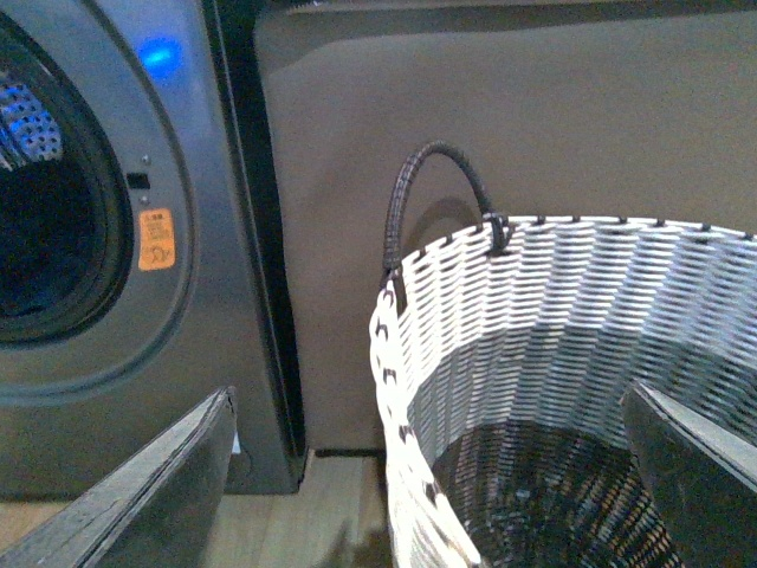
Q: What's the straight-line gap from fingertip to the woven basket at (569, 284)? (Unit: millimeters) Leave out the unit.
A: 301
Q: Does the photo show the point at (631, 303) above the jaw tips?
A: yes
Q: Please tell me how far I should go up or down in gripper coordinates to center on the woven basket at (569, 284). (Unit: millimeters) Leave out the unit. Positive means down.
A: 110
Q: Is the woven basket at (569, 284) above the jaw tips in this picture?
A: yes
